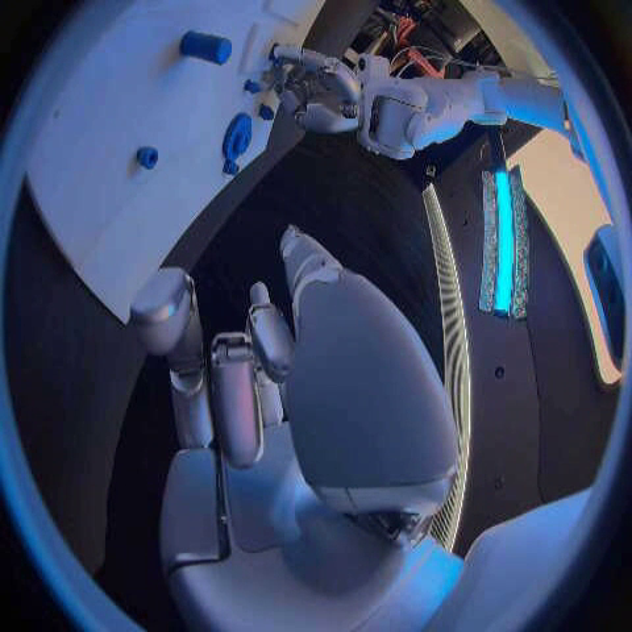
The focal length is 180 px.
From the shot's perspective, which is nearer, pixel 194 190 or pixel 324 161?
pixel 194 190

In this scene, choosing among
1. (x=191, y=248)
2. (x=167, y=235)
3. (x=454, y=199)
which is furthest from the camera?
(x=454, y=199)

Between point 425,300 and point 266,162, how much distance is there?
4.916 ft

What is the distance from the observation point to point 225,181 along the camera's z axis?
0.843 ft

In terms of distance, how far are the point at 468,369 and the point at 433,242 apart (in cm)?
142.1

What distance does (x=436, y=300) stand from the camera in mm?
1499

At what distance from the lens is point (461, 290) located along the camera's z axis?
1.389 meters

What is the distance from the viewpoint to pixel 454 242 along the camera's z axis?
161.9cm

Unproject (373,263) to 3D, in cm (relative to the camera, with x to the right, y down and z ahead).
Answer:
(41.4, -28.1, 112.3)

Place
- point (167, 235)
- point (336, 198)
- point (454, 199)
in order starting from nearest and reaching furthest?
point (167, 235) < point (336, 198) < point (454, 199)

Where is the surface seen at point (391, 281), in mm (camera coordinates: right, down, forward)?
(570, -203, 1177)

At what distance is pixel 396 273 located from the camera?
124.2 cm

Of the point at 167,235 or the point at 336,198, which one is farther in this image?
the point at 336,198

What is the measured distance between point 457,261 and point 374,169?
4.030 ft

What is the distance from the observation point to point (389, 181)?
70.05 inches

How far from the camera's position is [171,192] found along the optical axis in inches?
5.72

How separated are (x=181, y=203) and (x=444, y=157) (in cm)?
343.8

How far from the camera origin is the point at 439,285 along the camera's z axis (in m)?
1.643

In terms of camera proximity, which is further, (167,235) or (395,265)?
(395,265)

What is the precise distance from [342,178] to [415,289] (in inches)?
36.85

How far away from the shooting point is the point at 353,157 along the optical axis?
4.951 feet

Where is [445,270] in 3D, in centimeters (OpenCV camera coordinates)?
(149.7, -41.3, 162.8)

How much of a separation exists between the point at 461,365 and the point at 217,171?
1764 millimetres
